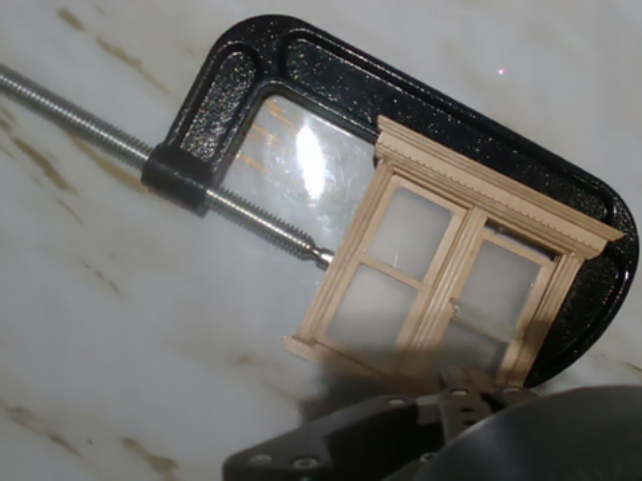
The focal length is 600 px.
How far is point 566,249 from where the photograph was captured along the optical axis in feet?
1.17

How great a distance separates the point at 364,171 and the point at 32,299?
0.720 ft

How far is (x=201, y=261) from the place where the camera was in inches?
15.16

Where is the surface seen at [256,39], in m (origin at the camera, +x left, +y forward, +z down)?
(0.040, 0.376, -0.124)

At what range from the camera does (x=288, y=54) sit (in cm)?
37.7

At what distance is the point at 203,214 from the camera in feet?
1.26

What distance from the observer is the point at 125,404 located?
1.259 feet

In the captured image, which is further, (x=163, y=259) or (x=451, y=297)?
(x=163, y=259)

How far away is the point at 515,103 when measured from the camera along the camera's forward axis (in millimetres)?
386

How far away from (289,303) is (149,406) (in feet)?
0.35

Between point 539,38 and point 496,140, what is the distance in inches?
2.99

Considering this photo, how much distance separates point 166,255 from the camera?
1.264 ft

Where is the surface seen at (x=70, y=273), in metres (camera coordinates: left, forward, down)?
(0.154, 0.385, 0.020)

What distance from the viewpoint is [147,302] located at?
0.39 metres

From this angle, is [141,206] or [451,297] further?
[141,206]

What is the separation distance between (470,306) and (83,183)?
0.821 ft

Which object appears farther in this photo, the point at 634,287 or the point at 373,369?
the point at 634,287

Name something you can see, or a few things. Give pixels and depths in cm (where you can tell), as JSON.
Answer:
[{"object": "clamp", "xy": [324, 67], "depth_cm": 37.7}, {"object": "window", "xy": [451, 273]}]
